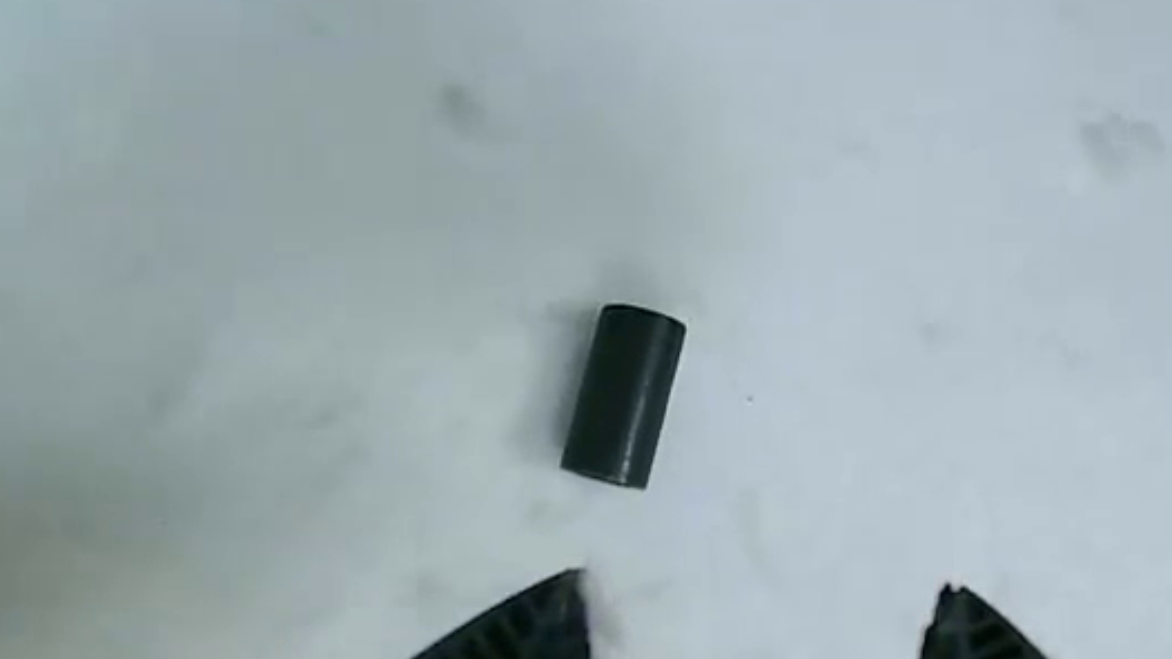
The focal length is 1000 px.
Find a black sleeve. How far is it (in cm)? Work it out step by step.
Pixel: (624, 397)
Edges: (602, 479), (645, 309)
Apparent size = √((645 − 602)² + (479 − 309)²) = 175 px
Real size ≈ 3.3 cm
Depth = focal length × real size / apparent size = 1000 × 3.3 / 175 = 18.9 cm
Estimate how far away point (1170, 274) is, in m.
0.234
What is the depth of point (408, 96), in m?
0.197
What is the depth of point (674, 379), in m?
0.208
